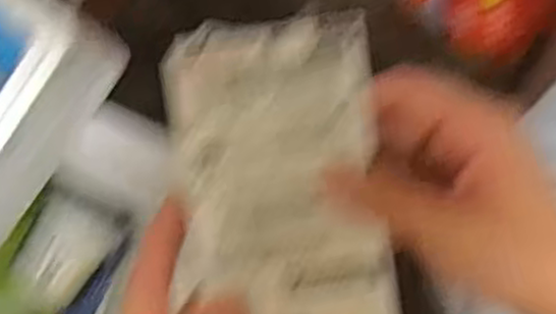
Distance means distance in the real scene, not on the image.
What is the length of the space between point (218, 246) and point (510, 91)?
1146mm

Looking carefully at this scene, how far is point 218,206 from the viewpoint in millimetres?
318

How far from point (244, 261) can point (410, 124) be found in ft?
0.286

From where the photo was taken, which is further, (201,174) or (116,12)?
(116,12)

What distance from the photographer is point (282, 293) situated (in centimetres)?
32.1

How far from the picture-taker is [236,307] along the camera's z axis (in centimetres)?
31.7

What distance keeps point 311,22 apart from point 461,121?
72 mm

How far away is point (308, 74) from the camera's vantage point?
0.321 metres

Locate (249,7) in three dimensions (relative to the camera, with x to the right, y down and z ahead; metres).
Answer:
(-0.057, -0.301, 1.601)

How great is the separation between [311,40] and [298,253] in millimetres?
87

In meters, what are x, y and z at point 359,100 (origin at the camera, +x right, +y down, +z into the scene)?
(0.033, -0.023, 0.321)

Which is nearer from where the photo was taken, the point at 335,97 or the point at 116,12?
the point at 335,97

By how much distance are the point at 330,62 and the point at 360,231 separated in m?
0.070

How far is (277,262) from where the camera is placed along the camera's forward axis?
12.70 inches

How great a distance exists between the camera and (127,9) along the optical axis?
157.0 centimetres

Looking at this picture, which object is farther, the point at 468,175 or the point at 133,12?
the point at 133,12

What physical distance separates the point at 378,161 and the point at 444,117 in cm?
3.2

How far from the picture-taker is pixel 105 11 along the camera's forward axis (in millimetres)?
1559

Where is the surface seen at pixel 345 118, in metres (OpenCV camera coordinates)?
(0.028, -0.016, 0.322)

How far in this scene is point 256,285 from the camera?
32.1cm

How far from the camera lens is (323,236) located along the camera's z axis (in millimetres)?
324
